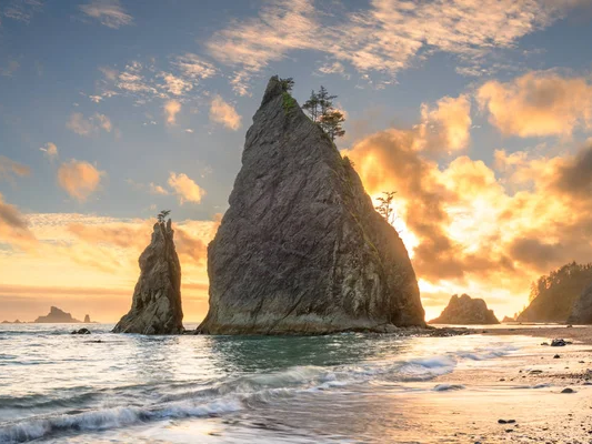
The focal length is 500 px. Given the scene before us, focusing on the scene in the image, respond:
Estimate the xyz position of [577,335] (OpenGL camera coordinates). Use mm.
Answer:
(31436, -12800, -56817)

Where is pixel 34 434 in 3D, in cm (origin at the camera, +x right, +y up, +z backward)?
(-601, -491, -1136)

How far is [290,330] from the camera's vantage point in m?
73.9

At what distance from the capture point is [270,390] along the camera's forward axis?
18.3m

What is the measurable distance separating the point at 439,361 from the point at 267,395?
14890 millimetres

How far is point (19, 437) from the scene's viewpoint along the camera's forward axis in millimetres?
11104

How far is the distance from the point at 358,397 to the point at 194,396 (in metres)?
5.44

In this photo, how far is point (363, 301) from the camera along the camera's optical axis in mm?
75589

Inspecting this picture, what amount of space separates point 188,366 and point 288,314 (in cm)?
4786

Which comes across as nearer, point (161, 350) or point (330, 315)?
point (161, 350)

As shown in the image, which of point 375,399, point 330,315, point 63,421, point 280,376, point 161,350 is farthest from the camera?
point 330,315

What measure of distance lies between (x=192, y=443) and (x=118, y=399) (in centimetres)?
761

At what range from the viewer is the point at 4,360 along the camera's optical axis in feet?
105

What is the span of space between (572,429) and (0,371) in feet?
85.2

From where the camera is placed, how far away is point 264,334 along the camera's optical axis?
7545 centimetres

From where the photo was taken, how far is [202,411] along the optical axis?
14266 mm

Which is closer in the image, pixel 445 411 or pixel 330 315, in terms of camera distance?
pixel 445 411

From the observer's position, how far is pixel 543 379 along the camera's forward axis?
18.6m

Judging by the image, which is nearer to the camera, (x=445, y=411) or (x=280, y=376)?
(x=445, y=411)

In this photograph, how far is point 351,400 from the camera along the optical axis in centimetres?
1581

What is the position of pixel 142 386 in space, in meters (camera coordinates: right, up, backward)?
(-6.02, -6.50, -19.49)

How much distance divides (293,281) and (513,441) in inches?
2709

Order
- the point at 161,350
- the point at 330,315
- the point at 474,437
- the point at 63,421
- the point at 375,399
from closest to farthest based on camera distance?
the point at 474,437 → the point at 63,421 → the point at 375,399 → the point at 161,350 → the point at 330,315
